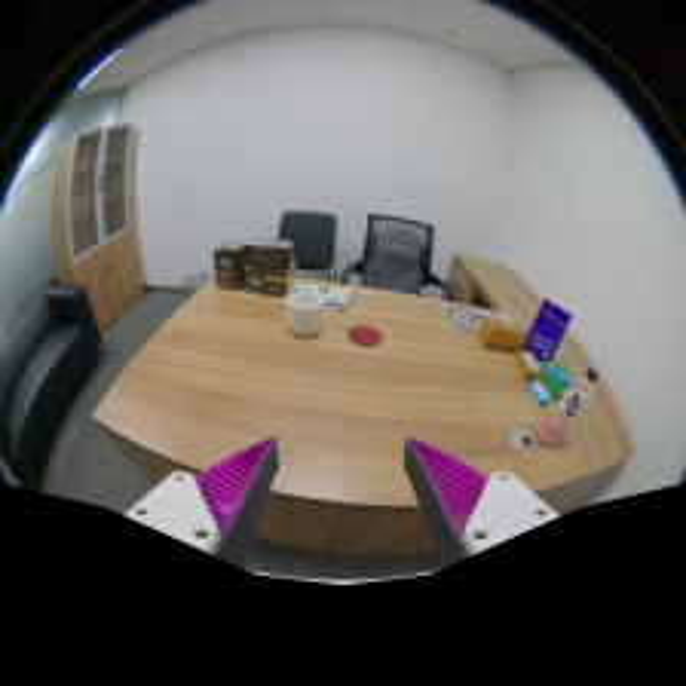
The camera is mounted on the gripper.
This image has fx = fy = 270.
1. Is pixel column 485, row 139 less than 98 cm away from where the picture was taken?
no
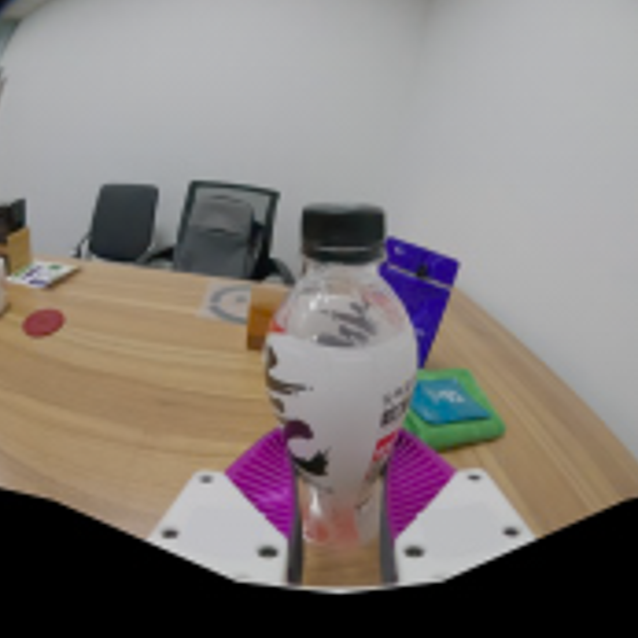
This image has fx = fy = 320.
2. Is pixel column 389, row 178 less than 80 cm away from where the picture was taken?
no
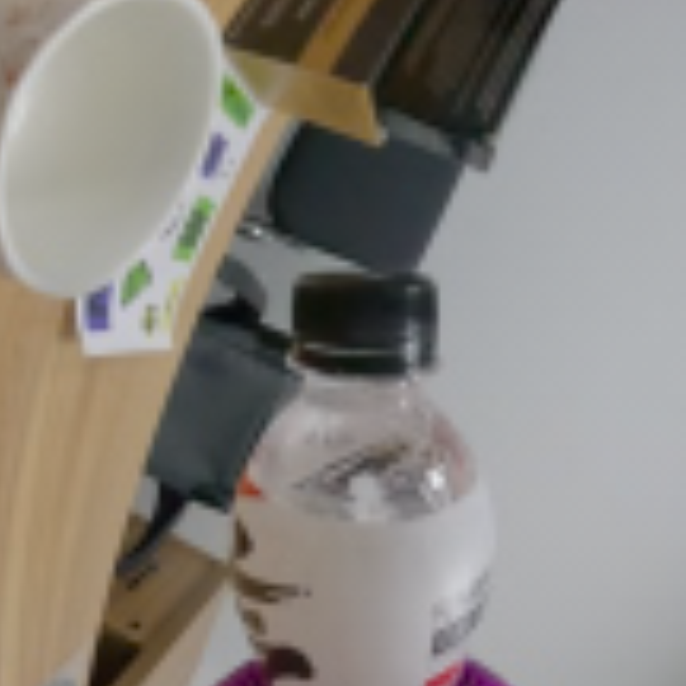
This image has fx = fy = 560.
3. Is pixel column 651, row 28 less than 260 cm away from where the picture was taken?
yes
